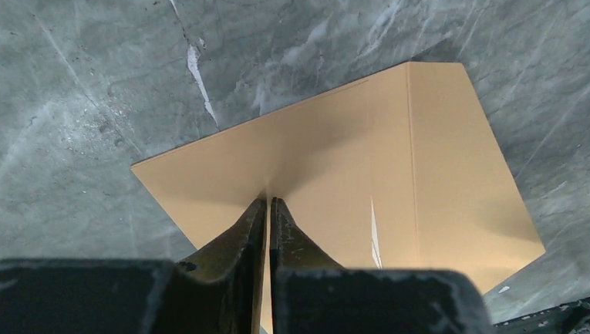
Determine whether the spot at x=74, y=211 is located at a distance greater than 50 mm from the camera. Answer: Yes
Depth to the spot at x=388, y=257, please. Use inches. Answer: 7.9 in
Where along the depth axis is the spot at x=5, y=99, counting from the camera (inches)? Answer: 3.9 in
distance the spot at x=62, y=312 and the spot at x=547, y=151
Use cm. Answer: 21.0 cm
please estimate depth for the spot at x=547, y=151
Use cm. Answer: 17.4 cm
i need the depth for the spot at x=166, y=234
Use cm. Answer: 15.1 cm
